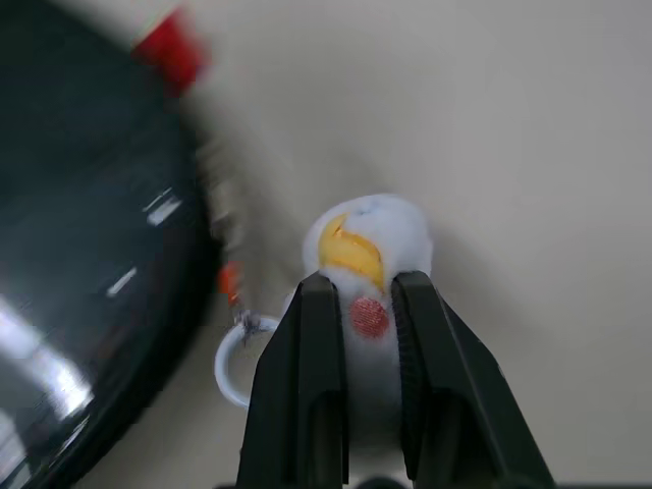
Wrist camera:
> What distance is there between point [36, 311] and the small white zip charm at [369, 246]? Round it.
12 cm.
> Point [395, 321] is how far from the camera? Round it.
8 cm.
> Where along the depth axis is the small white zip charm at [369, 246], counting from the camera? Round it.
9 cm.
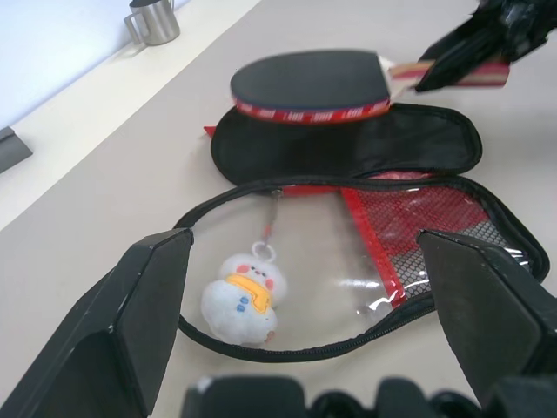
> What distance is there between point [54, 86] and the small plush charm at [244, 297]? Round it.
60 cm.
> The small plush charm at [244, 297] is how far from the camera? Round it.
21 cm.
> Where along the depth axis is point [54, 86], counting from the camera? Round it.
59 cm.
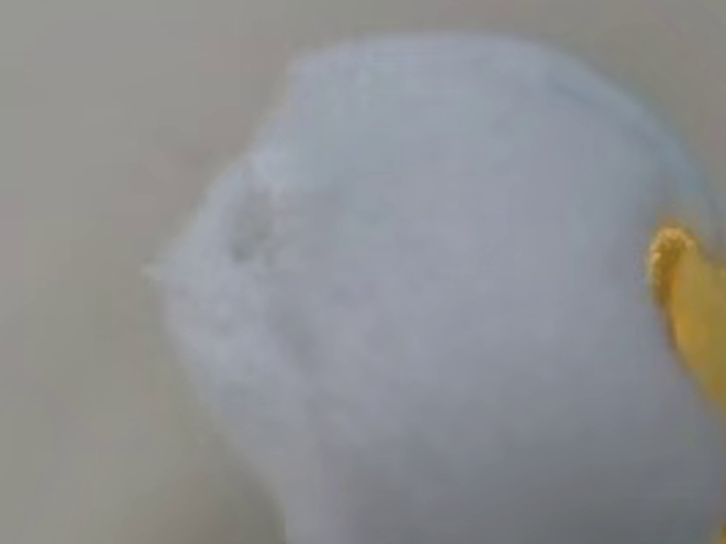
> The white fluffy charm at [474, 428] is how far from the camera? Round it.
6 cm.
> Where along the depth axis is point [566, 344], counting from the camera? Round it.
6 cm.
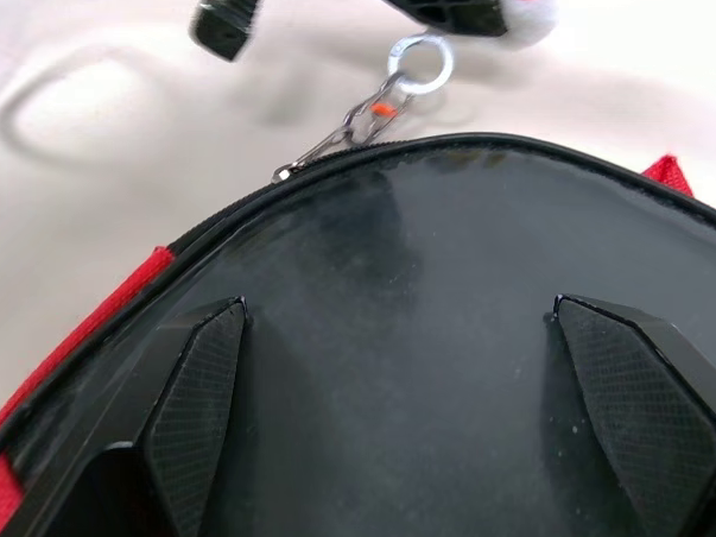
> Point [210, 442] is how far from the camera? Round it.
8 cm.
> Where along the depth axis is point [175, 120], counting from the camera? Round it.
15 cm.
